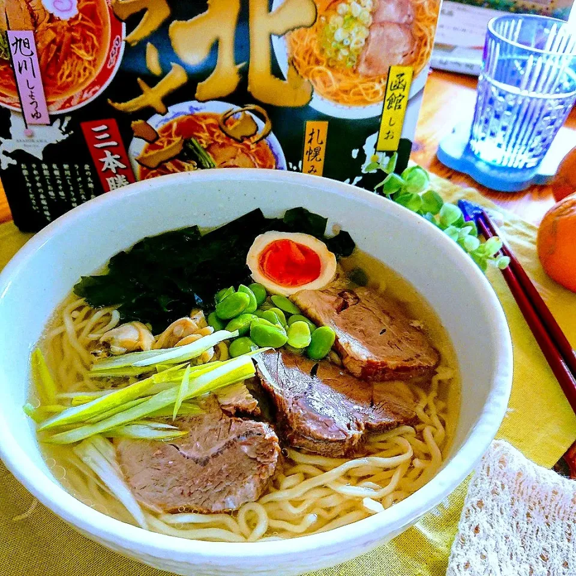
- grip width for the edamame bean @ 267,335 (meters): 0.009
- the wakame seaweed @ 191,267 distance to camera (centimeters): 37.4
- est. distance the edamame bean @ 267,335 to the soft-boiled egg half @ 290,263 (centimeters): 5.5
